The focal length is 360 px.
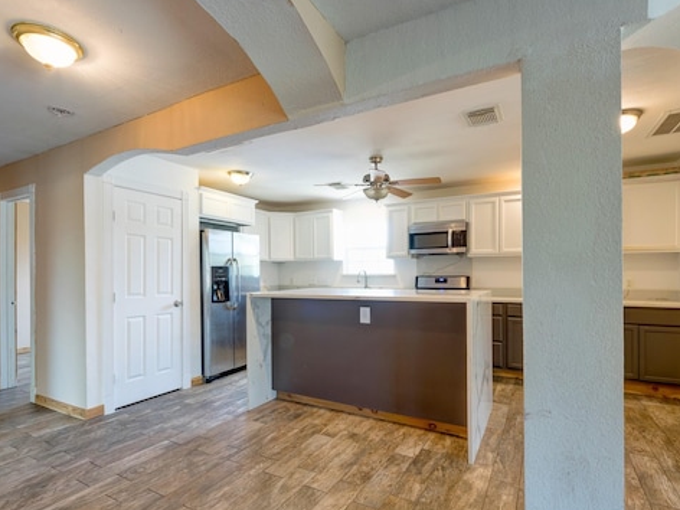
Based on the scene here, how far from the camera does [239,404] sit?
3.41 meters

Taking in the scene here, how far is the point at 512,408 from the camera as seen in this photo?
10.7ft

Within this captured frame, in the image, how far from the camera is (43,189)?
3580mm

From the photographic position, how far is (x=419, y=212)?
4989 millimetres

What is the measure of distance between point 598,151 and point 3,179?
533cm

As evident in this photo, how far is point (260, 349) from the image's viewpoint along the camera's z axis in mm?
3418

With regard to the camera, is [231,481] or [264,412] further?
[264,412]

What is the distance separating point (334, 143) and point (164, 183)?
1.86 m

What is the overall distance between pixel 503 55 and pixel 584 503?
1790mm

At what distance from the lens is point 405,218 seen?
506 centimetres

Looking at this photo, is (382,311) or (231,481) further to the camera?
(382,311)

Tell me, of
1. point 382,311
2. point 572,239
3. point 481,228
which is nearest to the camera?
point 572,239

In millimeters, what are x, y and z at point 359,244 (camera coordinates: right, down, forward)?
(310, -154, 5742)

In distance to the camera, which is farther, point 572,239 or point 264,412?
point 264,412

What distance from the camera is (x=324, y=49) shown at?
1.71m

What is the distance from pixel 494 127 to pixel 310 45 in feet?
6.44

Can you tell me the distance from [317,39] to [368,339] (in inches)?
86.3

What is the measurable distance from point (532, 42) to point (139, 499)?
2.95m

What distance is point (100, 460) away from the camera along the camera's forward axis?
2.42 meters

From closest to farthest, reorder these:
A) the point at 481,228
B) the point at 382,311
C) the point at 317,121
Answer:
the point at 317,121
the point at 382,311
the point at 481,228

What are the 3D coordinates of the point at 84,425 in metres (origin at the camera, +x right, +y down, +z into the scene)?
(-2.12, 1.43, 2.98)

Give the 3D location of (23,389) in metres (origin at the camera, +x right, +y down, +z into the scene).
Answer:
(-3.51, 1.51, 4.01)

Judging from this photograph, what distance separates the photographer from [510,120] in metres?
2.90
